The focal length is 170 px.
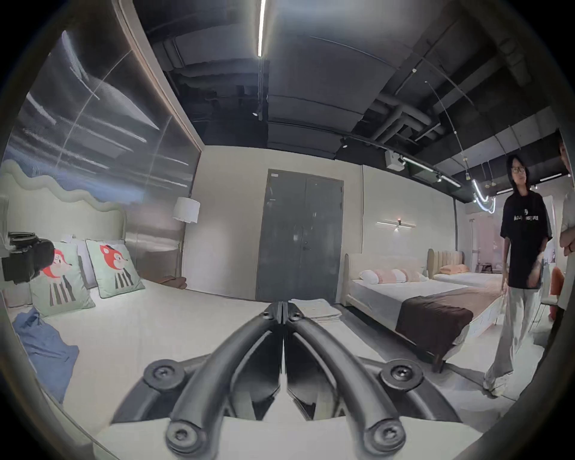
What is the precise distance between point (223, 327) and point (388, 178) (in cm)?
395.8

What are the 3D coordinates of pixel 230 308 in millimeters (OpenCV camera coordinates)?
(-379, 509, 1011)

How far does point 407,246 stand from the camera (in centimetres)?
311.5

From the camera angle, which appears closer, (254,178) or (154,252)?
(154,252)

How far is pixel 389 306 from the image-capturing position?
1585 mm

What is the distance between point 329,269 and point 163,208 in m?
2.83

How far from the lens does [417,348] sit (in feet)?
3.28

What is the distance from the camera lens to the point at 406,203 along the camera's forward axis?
10.592 feet

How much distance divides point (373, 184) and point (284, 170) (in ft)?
6.06

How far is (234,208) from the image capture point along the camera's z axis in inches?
111.20

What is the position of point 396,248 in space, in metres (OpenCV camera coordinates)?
(2.263, 0.371, 3.078)

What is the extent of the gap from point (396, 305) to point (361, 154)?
3064 mm

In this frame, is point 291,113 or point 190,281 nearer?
point 291,113

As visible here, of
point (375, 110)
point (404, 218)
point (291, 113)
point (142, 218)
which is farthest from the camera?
point (404, 218)

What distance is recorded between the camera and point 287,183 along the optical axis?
117.33 inches

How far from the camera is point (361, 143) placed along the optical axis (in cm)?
328.6

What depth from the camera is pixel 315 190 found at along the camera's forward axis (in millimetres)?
3030

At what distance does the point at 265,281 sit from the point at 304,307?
5.861ft

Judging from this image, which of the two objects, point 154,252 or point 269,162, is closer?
point 154,252

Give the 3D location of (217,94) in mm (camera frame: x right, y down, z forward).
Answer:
(-1388, -2689, 2464)

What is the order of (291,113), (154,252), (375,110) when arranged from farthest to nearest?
(375,110) > (291,113) > (154,252)

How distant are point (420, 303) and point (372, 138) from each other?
3.27m

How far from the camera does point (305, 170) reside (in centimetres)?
304.3
